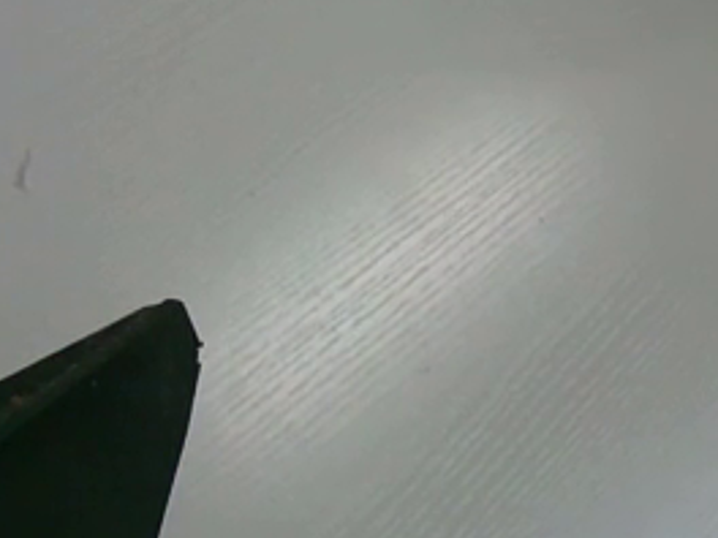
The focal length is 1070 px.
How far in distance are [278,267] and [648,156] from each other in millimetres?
171

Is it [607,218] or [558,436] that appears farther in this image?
[607,218]

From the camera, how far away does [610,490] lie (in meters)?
0.42

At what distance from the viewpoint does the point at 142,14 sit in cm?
41.8

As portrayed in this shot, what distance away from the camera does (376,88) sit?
0.43 metres

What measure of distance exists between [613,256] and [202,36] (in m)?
0.19

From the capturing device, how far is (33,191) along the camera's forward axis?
0.39 metres

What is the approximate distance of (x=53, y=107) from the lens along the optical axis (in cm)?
40.2

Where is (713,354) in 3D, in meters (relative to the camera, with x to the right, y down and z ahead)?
(0.151, 0.037, 0.441)

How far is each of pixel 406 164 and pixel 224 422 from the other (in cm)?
12.1

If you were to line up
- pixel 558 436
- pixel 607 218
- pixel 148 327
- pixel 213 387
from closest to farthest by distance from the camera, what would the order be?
pixel 148 327 → pixel 213 387 → pixel 558 436 → pixel 607 218

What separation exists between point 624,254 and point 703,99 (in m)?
0.09

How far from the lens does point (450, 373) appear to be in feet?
1.35

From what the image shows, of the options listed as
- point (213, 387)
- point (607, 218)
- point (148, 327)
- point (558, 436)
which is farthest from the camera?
point (607, 218)

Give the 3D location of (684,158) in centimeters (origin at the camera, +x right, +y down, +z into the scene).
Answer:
(14.5, -4.9, 46.1)

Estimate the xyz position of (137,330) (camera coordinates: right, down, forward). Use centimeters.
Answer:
(-2.7, 0.8, 14.2)

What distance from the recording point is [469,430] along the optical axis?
0.41 meters

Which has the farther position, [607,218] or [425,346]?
[607,218]

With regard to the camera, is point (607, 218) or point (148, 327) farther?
point (607, 218)

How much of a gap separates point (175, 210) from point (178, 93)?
0.05 metres

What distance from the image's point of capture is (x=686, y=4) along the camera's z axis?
482 millimetres

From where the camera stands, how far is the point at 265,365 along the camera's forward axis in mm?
397

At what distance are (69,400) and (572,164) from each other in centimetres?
35.3
